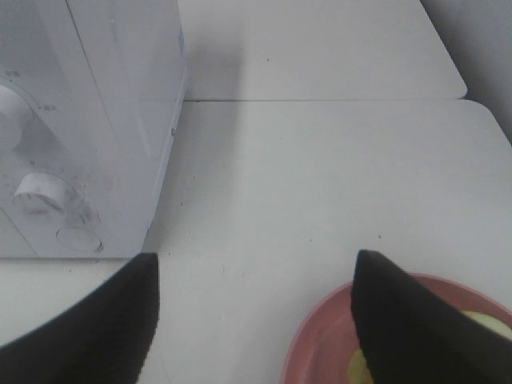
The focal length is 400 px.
<question>Say the sandwich at [358, 368] is blown rightward. Does it drift toward the middle or the edge of the image?</question>
<answer>the edge</answer>
<question>Which side should I shove the sandwich at [358, 368] from, right or left, so it slides out of the frame across the more distant side edge?</question>
<answer>right</answer>
